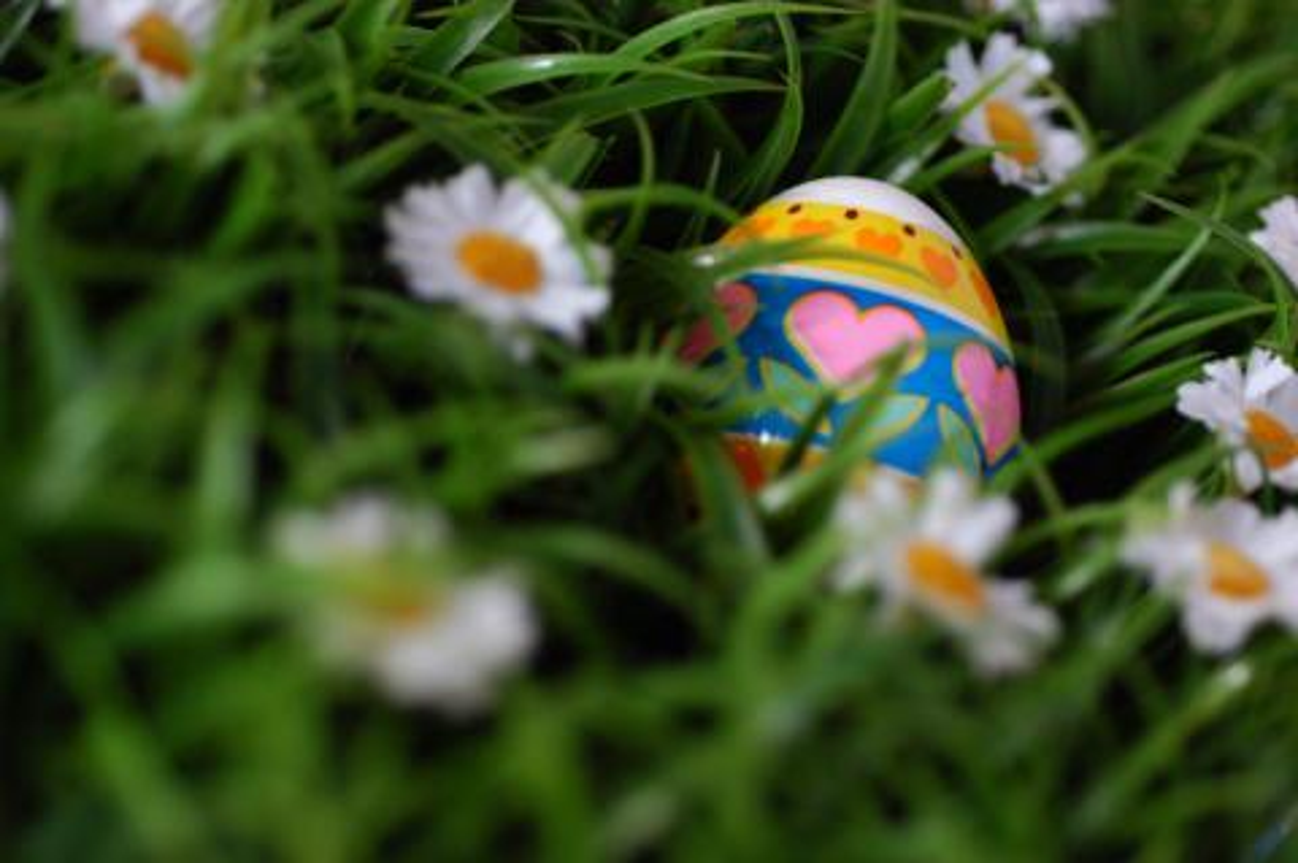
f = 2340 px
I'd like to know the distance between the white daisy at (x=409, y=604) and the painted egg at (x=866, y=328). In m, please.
Somewhere around 0.103 metres.
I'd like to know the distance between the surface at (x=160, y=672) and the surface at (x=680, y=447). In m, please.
Somewhere around 0.086 metres.
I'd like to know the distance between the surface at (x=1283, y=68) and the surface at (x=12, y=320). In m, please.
Somewhere around 0.254 metres.
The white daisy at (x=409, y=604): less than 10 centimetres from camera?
no
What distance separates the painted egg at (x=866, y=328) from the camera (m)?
0.323 metres from the camera.
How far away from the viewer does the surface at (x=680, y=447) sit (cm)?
It's roughly 31.3 centimetres from the lens.
